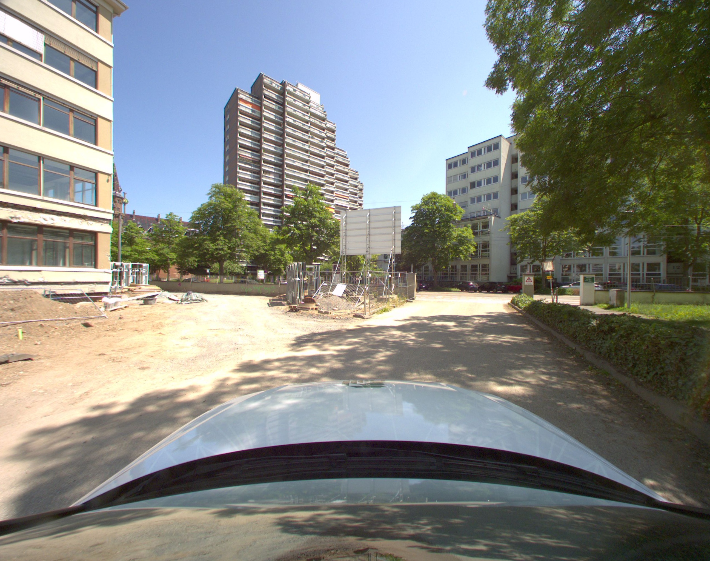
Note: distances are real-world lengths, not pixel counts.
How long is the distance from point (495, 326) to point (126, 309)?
16793 mm

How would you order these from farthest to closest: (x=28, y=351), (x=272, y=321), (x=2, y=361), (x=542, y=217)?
(x=272, y=321)
(x=542, y=217)
(x=28, y=351)
(x=2, y=361)

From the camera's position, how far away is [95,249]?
18.6m

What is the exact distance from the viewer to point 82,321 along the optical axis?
31.4ft

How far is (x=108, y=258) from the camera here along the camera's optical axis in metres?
19.2

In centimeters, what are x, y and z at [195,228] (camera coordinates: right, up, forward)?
(-1869, 565, 3025)

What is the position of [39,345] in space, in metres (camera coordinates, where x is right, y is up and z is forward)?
(-7.42, -1.52, 6.14)

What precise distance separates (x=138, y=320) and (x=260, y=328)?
514cm

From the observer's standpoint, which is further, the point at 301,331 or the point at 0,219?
the point at 0,219

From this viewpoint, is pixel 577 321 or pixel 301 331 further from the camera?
pixel 301 331

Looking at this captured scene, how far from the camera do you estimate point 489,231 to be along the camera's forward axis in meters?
42.8

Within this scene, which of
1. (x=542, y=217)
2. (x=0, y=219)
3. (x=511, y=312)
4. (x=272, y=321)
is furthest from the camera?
(x=0, y=219)

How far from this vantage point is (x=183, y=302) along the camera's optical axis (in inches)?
657

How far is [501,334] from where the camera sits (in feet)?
24.4

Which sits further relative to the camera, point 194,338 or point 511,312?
point 511,312

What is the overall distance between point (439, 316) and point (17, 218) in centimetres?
2398

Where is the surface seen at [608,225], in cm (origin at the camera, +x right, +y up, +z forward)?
(1039, 221, 1110)

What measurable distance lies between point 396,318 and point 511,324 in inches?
161

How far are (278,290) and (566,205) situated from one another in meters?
22.1

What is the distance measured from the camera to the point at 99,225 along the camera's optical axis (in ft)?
61.0

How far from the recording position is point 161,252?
34.6 m

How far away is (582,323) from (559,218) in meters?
2.53

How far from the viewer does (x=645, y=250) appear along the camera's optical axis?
35.6 metres
